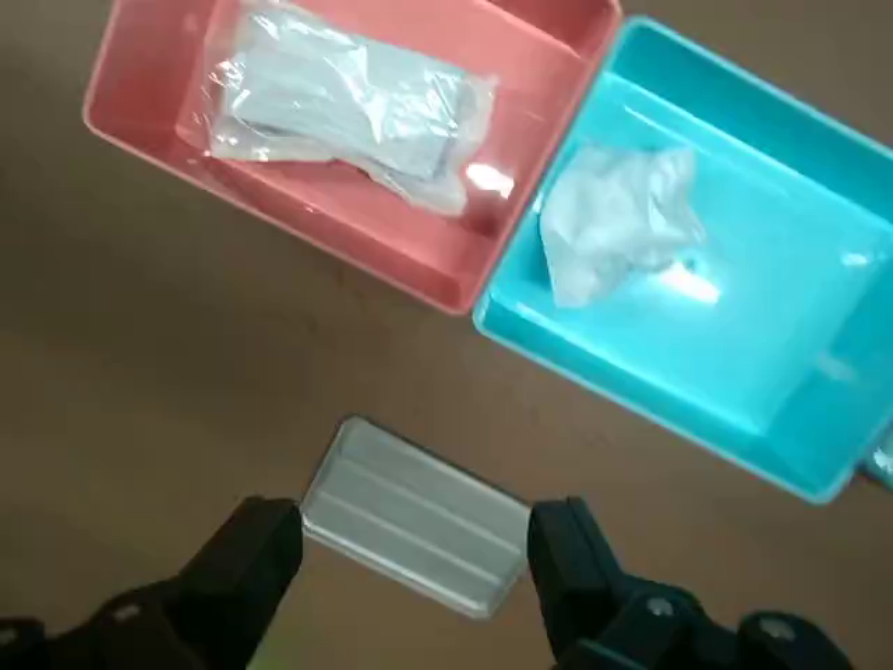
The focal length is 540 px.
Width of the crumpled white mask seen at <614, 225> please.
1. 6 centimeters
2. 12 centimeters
2. 12 centimeters
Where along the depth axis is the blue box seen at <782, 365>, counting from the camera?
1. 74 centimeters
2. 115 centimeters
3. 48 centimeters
3. 48 centimeters
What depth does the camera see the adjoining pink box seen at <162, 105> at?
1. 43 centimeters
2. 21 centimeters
1. 43 centimeters
